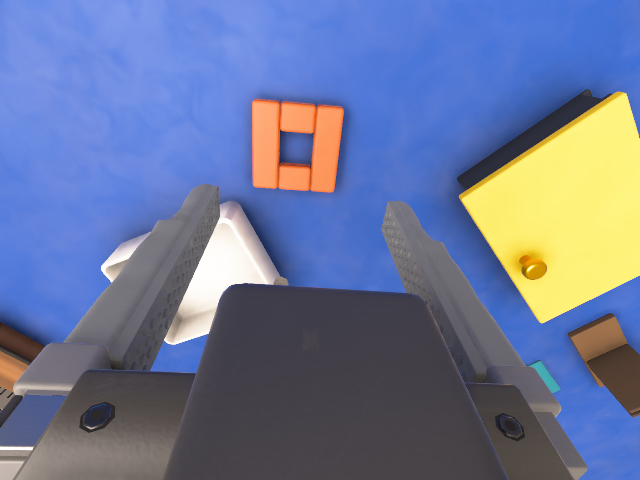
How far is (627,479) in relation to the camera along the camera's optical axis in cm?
63.4

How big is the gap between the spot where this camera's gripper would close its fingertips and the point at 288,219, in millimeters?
162

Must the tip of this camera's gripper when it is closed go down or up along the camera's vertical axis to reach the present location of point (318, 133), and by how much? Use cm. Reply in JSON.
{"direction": "up", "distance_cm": 7.1}

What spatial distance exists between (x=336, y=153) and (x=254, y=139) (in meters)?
0.068

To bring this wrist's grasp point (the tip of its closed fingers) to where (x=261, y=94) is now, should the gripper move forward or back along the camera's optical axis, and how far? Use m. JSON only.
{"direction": "forward", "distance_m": 0.102}

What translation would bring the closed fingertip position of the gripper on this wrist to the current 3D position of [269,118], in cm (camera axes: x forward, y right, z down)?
(10.0, -3.2, -8.0)

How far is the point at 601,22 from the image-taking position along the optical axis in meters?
0.254

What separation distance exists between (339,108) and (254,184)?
0.311 feet

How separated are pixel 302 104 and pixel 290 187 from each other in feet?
0.226

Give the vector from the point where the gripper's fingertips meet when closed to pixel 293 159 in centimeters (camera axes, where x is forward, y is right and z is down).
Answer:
(13.0, -1.5, -5.5)

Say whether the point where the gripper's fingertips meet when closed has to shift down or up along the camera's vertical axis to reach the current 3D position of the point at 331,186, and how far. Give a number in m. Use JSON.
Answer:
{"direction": "up", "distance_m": 0.032}

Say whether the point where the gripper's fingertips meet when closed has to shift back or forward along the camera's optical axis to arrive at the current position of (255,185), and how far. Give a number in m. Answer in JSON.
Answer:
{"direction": "forward", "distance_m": 0.129}

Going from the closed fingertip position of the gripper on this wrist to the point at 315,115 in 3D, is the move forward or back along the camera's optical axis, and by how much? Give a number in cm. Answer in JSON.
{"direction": "forward", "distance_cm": 10.3}

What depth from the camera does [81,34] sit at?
0.803 ft

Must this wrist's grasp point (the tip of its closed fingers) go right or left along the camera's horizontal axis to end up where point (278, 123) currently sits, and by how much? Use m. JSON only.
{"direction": "left", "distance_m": 0.025}

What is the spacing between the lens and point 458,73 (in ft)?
0.880

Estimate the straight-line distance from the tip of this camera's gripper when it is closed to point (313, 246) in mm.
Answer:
178

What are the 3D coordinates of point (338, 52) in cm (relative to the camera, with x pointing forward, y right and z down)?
(25.7, 1.4, -14.1)

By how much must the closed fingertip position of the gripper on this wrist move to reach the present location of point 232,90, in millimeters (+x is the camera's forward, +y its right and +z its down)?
(100, -61, -102)

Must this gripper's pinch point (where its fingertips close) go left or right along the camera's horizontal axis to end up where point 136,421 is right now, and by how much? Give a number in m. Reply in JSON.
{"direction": "left", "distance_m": 0.020}
